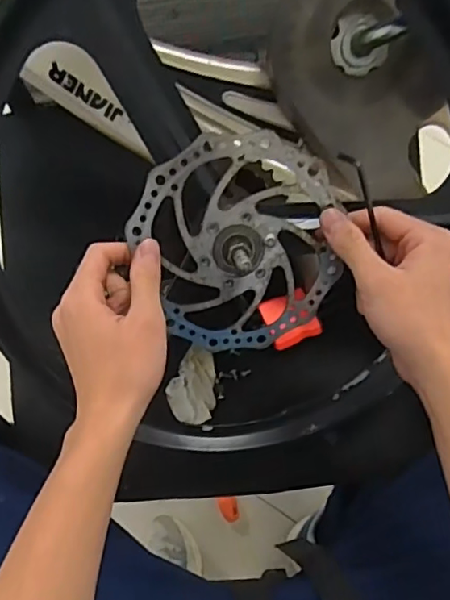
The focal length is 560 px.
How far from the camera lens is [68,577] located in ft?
0.994

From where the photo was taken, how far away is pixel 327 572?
0.471 meters

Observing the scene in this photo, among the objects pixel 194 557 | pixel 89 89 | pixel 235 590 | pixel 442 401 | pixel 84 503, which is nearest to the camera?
pixel 84 503

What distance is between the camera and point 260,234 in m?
0.408

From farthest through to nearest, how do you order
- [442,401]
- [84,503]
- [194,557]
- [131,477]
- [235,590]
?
[194,557] > [131,477] > [235,590] > [442,401] > [84,503]

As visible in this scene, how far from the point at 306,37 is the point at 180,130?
0.129m

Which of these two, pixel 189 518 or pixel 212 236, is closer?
pixel 212 236

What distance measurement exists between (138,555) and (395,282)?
0.325 m

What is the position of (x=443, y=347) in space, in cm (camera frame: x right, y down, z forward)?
(14.0, 3.2, 36.8)

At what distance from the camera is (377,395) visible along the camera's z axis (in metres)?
0.515

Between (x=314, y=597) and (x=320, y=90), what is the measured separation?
16.36 inches

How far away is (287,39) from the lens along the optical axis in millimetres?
473

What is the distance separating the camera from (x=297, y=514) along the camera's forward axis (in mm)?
956

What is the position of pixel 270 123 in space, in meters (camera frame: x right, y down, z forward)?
(0.037, -0.143, 0.507)

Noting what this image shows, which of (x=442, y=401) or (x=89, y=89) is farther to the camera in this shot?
(x=89, y=89)

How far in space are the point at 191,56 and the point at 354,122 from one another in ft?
0.470

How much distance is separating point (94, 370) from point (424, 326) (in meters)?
0.213

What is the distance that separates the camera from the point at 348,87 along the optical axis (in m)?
0.486

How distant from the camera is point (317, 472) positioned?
577mm

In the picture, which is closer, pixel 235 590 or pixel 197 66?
pixel 235 590

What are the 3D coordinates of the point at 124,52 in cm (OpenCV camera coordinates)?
(-6.8, -16.1, 40.7)

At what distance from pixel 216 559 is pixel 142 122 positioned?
73.4 cm

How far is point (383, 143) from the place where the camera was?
48.5 cm
